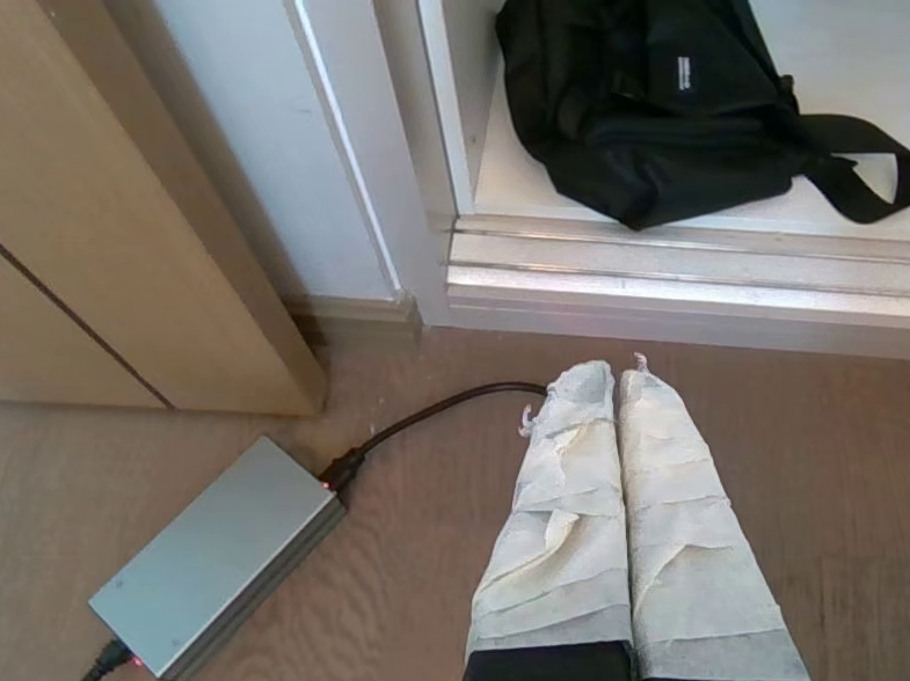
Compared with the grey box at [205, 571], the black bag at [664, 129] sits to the right in the photo.
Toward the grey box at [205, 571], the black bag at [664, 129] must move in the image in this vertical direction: down.
